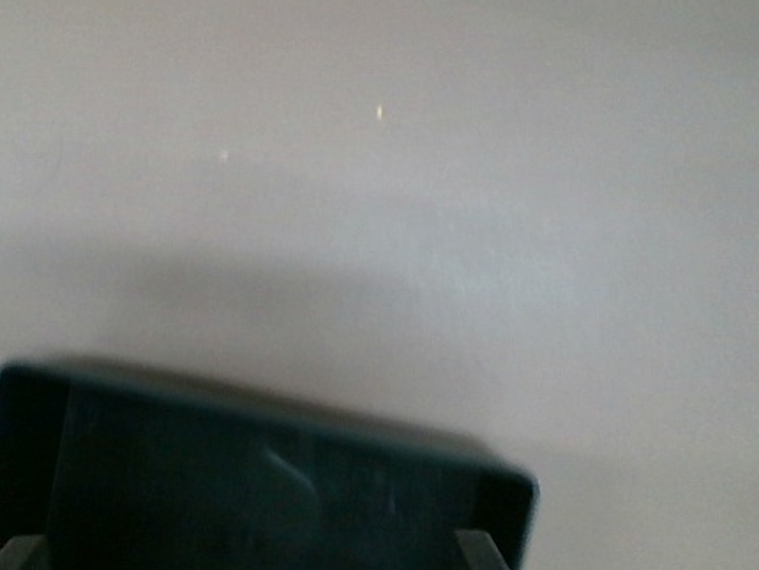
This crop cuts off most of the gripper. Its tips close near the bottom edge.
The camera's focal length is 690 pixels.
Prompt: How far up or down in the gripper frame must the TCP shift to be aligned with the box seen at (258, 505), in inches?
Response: 5.0 down

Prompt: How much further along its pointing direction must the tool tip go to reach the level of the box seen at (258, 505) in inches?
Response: 12.3

